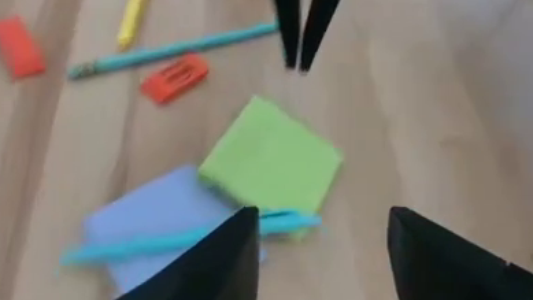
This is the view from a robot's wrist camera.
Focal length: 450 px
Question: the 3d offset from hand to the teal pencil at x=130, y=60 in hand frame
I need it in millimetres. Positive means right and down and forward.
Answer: (-115, -4, 215)

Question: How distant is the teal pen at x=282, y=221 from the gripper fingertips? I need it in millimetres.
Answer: 154

